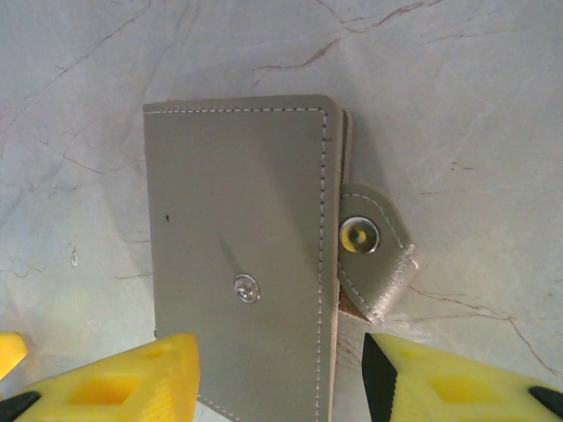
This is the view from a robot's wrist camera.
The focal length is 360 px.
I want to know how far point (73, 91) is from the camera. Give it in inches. ~6.5 in
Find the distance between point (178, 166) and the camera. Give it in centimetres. ~11.1 cm
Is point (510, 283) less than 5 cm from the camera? no
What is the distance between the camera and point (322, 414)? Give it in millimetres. ~102 mm
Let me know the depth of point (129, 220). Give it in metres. ~0.160 m
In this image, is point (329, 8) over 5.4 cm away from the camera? yes
